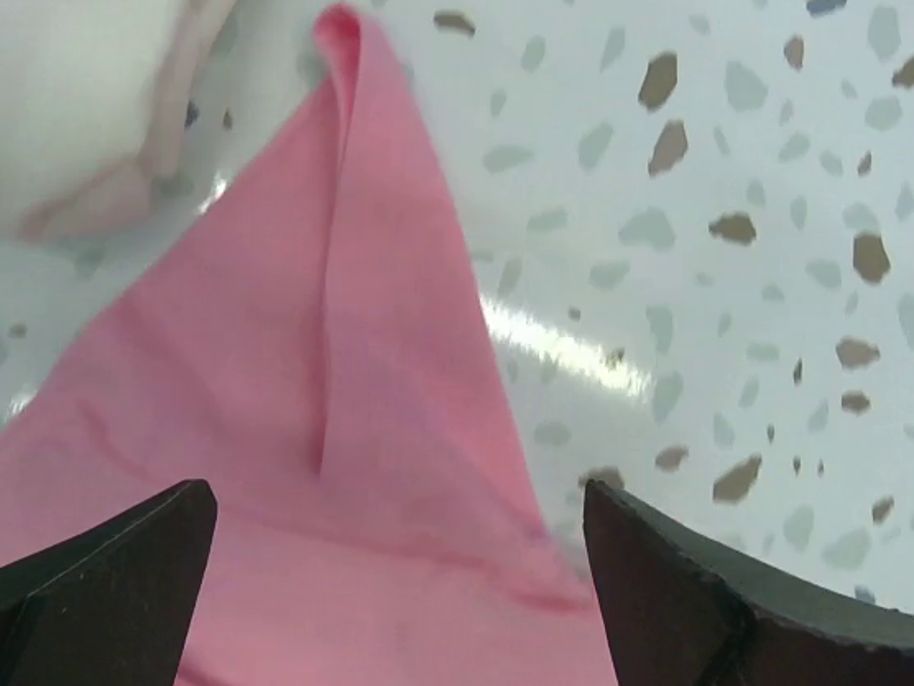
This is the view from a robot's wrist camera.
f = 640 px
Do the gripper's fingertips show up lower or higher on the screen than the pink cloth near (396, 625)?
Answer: In the 2D image, the gripper's fingertips appear higher than the pink cloth near (396, 625).
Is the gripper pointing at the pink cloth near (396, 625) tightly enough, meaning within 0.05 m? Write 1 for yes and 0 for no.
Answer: 0
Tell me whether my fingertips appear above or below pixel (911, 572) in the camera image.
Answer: In the camera image, the fingertips are above pixel (911, 572).
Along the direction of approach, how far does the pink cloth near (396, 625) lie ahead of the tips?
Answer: The pink cloth near (396, 625) is 0.014 m ahead.
